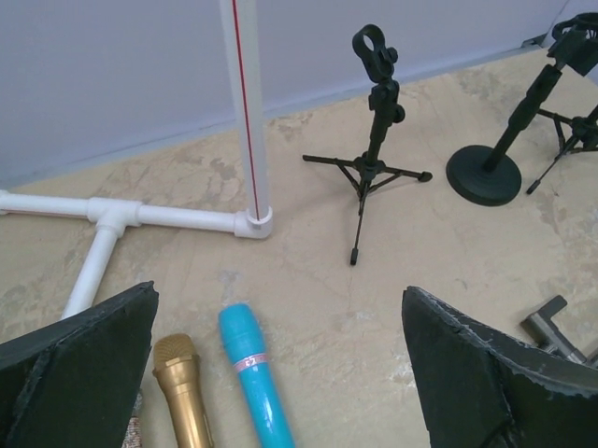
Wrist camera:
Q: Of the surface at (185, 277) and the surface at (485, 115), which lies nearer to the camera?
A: The closer one is the surface at (185, 277).
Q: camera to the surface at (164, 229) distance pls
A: I'd say 540 mm.
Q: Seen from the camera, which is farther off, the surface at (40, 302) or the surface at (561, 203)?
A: The surface at (561, 203) is farther.
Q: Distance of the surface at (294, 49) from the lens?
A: The depth is 616 mm.
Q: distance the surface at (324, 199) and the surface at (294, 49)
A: Best guess: 239 mm.
